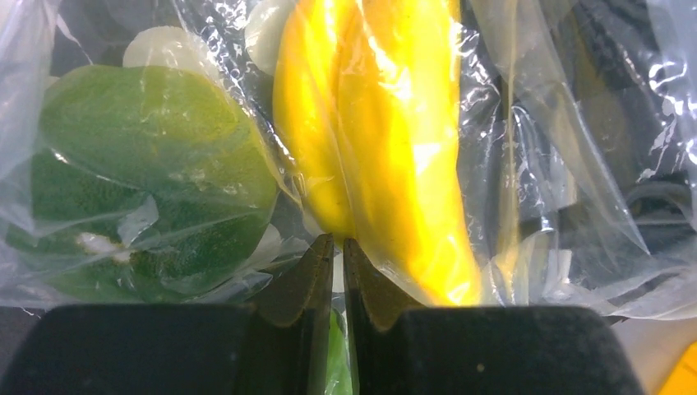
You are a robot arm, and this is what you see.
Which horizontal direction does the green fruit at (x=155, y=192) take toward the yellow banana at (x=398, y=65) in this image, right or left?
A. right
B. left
A
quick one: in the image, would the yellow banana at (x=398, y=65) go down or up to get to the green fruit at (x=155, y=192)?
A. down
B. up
A
